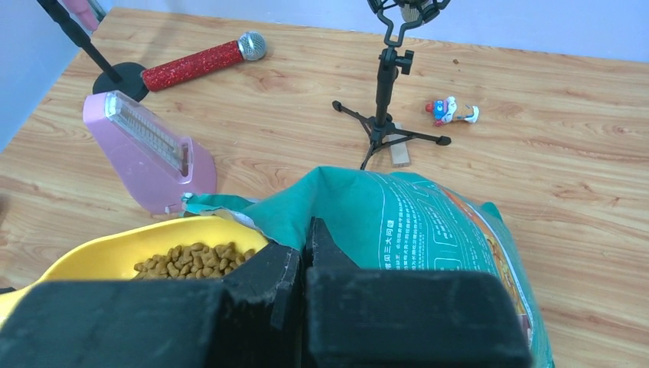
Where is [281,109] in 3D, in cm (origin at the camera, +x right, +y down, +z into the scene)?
(-7.0, -12.8, 57.7)

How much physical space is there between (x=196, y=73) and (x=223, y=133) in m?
0.140

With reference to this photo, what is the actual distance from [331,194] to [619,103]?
2.005 ft

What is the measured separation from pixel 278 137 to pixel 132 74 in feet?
1.068

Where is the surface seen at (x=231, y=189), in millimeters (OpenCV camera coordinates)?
(-141, 12, 515)

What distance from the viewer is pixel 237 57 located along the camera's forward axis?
606 mm

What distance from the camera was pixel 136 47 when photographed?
2.236 feet

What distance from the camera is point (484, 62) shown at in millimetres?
586

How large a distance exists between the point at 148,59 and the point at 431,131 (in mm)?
570

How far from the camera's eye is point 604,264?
16.58 inches

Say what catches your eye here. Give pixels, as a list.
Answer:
- kibble (191,260)

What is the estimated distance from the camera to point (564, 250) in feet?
1.420

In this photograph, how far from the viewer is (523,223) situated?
453mm

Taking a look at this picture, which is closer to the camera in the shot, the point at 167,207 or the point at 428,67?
the point at 167,207

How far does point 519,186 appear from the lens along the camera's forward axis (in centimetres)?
47.8

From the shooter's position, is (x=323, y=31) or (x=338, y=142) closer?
(x=338, y=142)

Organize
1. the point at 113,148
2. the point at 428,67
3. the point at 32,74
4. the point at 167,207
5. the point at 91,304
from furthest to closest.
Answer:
the point at 32,74, the point at 428,67, the point at 167,207, the point at 113,148, the point at 91,304

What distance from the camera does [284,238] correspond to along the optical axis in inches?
4.31
